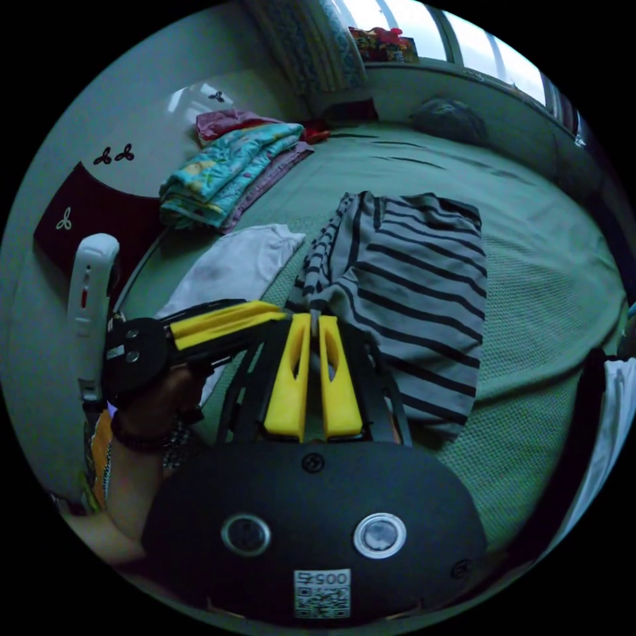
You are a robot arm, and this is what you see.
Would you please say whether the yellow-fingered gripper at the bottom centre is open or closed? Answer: Closed, or nearly so
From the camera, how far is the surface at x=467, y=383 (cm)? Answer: approximately 15.4 centimetres
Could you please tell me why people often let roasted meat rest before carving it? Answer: Resting helps the meat keep more of its juices when it is cut.
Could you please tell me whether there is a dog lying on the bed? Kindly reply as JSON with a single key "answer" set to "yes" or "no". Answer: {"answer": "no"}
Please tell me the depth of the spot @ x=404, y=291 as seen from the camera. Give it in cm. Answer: approximately 19.5 centimetres
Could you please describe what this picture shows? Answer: A fisheye view shows a black gripper with yellow fingers held over a bed with a green cover, where a grey and black striped garment lies beside a white cloth and a stack of folded fabrics, with a second yellow-fingered gripper held by a person on the left.
